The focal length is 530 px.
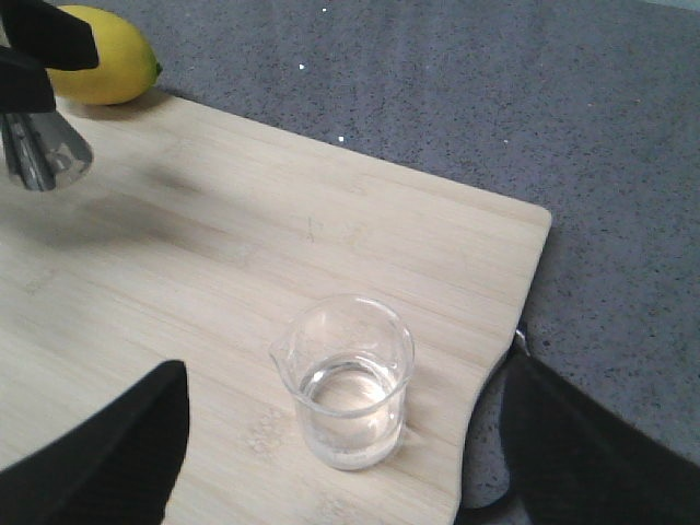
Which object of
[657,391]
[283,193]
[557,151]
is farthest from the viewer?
[557,151]

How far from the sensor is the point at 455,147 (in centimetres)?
38.7

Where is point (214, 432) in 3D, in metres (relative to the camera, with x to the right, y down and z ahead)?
(-0.061, 0.079, 0.234)

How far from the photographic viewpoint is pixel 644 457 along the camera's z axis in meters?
0.076

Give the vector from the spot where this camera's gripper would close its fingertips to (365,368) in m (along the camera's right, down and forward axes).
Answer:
(0.005, 0.024, 0.136)

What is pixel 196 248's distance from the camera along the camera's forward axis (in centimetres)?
30.5

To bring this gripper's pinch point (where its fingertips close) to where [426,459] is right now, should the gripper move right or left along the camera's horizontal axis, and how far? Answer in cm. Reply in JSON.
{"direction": "right", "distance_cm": 2.9}

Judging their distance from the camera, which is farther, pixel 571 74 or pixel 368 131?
pixel 571 74

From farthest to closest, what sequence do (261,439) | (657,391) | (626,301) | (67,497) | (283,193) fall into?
(283,193), (626,301), (657,391), (261,439), (67,497)

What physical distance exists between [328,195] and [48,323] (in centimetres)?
16.7

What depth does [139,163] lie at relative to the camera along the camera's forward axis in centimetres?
35.4

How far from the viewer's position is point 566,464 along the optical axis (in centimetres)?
8.7

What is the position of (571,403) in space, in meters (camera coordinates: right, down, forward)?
(0.037, 0.026, 0.092)

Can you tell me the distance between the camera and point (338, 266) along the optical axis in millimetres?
294

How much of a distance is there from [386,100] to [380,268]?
0.188 meters

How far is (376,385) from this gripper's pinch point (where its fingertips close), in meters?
0.134

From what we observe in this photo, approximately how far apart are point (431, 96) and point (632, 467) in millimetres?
387

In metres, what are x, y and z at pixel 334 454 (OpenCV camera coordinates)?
(-0.008, 0.086, 0.226)

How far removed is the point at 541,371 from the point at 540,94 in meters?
0.372

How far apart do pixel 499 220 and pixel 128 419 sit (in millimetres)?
262

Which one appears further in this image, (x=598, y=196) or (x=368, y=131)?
(x=368, y=131)

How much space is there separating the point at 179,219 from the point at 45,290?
79mm

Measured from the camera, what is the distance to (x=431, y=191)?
1.085 feet

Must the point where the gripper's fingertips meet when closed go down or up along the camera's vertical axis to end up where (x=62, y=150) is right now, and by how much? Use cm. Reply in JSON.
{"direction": "up", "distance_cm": 8.1}

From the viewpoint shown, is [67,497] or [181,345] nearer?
[67,497]

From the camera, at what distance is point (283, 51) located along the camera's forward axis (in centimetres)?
47.6

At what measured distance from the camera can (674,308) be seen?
0.961 feet
